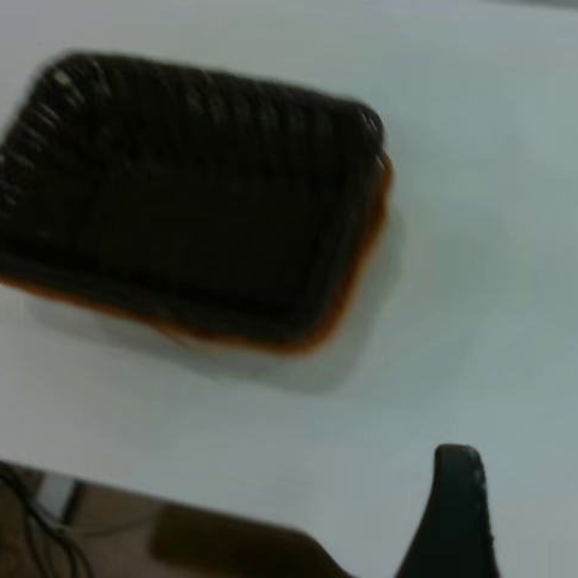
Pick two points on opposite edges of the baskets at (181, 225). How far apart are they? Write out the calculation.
Real span ≈ 20.0 cm
Endpoints: (163, 320), (211, 70)
Span in the image = √((211 - 163)² + (320 - 70)²) = 255 px
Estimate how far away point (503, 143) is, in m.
0.666
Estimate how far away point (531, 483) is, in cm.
54.7
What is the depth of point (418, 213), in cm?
64.5
